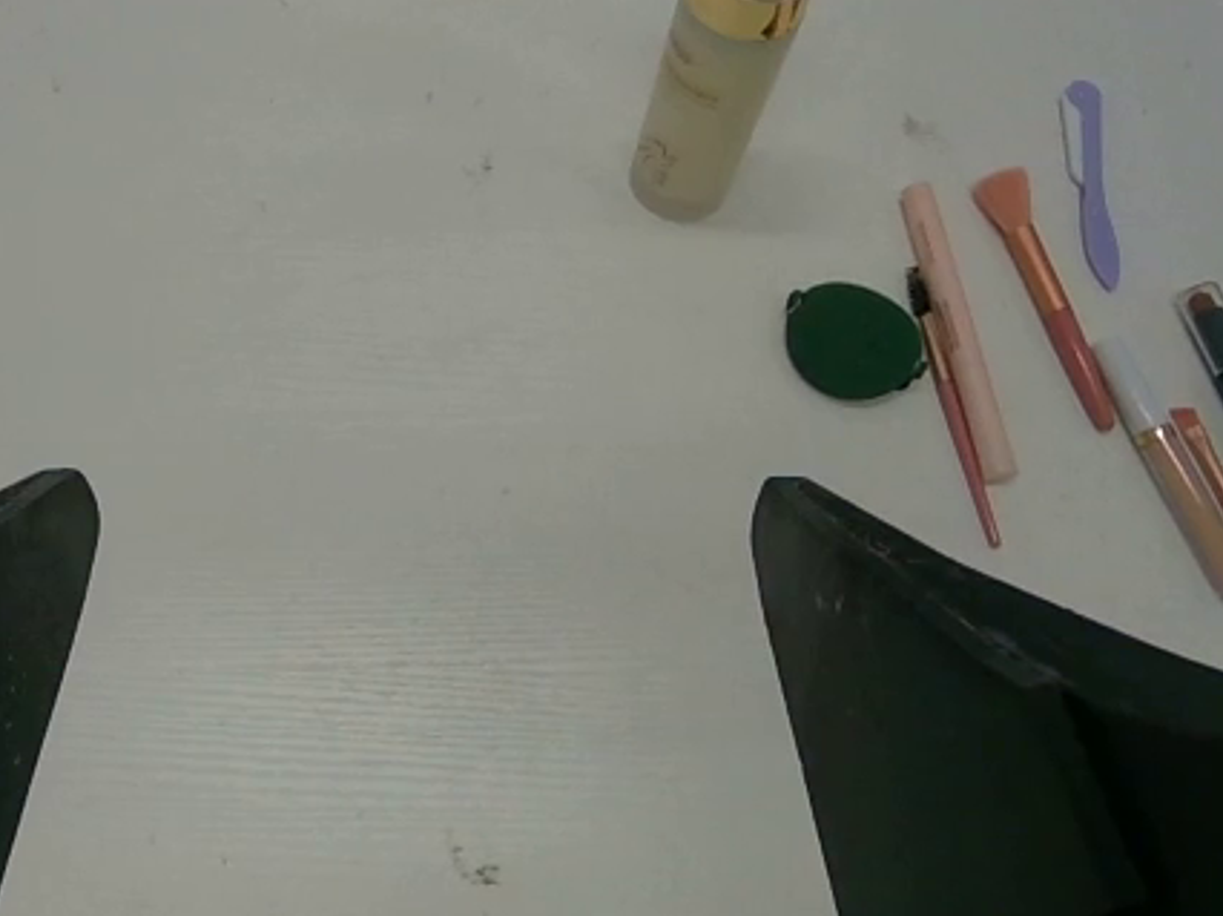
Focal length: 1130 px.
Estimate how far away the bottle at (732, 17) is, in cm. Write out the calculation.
Actual size ~ 3.8 cm
Endpoints: (680, 0), (792, 37)
Size in pixels = sqrt((792 - 680)**2 + (37 - 0)**2) = 118 px
Distance from the camera = focal length * actual size / size in pixels = 1130 * 3.8 / 118 = 36.4 cm
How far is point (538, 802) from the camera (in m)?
0.370
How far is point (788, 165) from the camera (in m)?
0.479
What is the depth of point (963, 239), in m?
0.466
